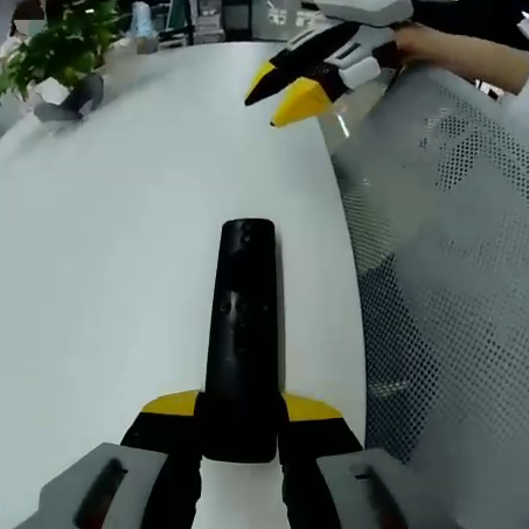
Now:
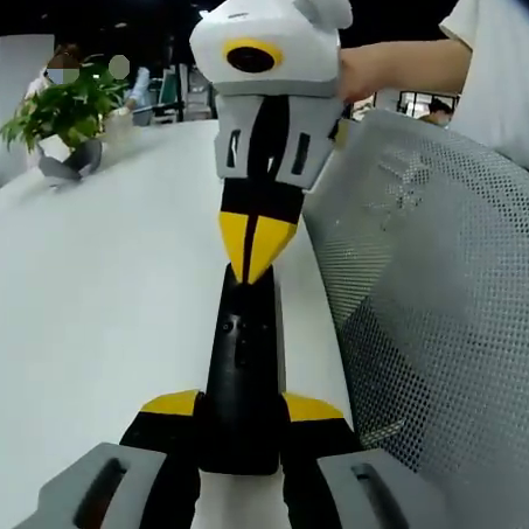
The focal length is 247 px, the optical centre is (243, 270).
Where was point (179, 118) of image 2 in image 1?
[189, 41]
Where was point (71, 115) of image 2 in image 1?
[66, 53]
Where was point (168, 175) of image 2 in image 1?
[179, 104]
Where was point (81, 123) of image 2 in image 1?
[77, 60]
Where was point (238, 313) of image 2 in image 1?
moved
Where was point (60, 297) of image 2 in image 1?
[67, 258]
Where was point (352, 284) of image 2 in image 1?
[377, 237]
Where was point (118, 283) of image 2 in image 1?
[128, 237]
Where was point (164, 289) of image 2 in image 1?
[177, 242]
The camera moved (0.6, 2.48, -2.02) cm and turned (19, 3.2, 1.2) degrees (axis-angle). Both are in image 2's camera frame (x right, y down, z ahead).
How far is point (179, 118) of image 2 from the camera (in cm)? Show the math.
Same point in image 1: (189, 41)
Lens distortion: too large to triangulate
Depth by eye ≈ 144.8 cm
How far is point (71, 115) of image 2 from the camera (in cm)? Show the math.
Same point in image 1: (66, 53)
Lens distortion: too large to triangulate
Depth by eye ≈ 39.0 cm
